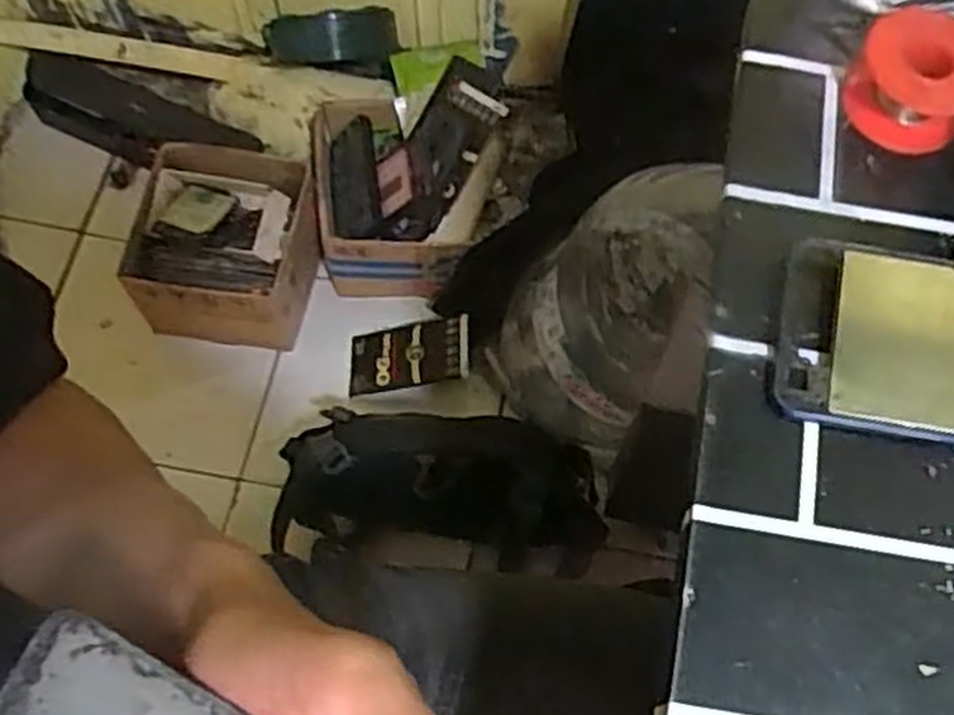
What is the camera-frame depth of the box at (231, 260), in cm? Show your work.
Edge pixels: (218, 147), (218, 343)
True size parallel to the image plane ~ 24.2 cm
Size in pixels = 343 - 147 = 196 px
Focal length ~ 940 px
Distance = focal length * true size / size in pixels = 940 * 24.2 / 196 = 116.1 cm
